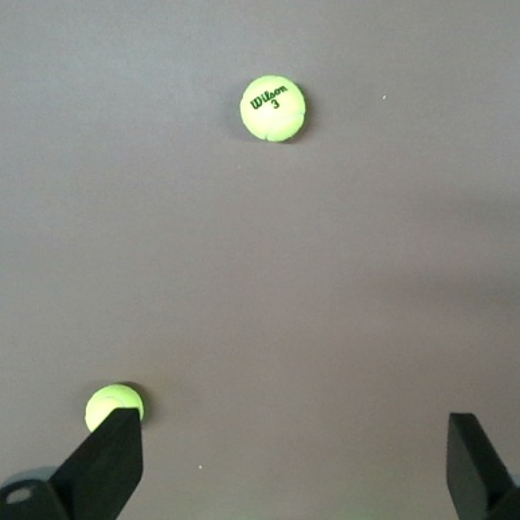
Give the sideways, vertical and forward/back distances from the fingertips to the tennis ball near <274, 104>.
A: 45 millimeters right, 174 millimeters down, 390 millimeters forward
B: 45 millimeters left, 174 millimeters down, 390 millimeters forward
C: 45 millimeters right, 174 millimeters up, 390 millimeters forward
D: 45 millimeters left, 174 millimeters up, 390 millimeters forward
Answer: D
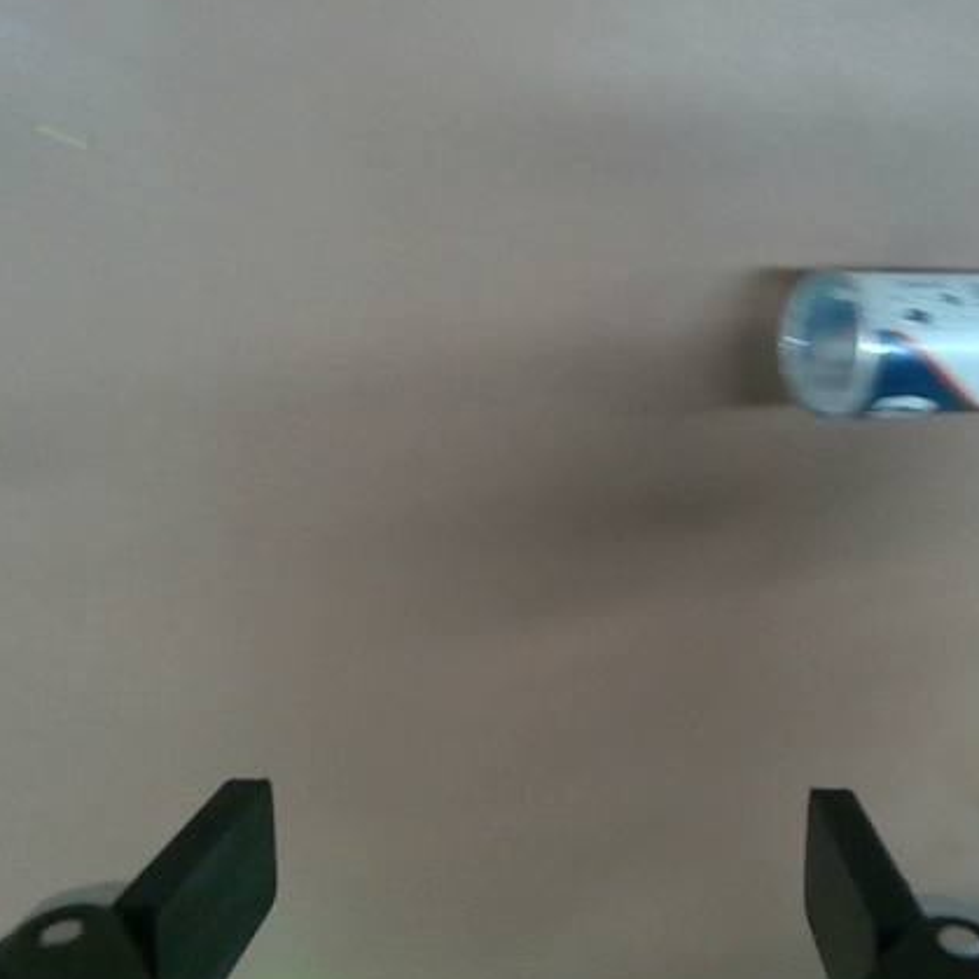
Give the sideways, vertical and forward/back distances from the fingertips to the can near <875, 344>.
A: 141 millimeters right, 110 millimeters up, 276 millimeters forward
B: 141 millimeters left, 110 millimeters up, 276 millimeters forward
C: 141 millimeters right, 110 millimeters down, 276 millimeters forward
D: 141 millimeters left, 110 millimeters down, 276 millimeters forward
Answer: A
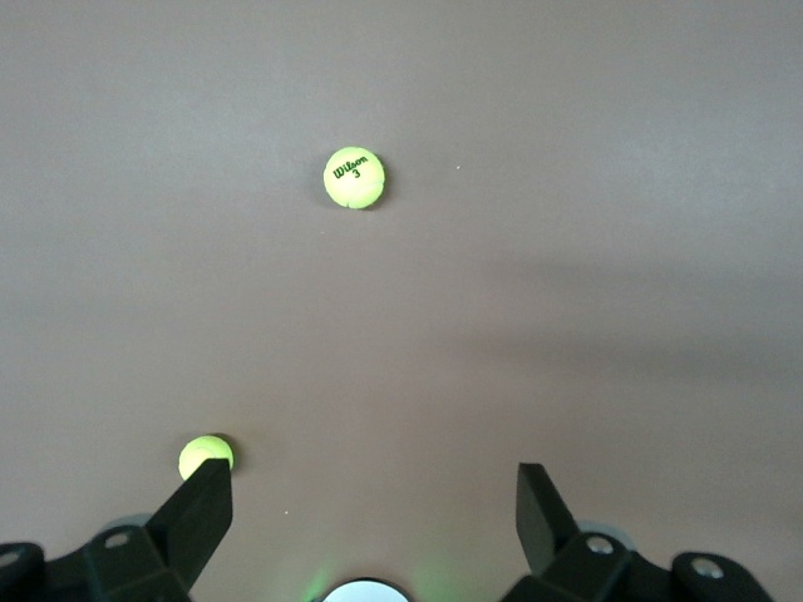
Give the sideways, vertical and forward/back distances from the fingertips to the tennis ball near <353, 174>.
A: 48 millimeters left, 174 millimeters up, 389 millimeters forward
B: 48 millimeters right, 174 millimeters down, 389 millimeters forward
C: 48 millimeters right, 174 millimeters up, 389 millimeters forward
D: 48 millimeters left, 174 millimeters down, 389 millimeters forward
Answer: A
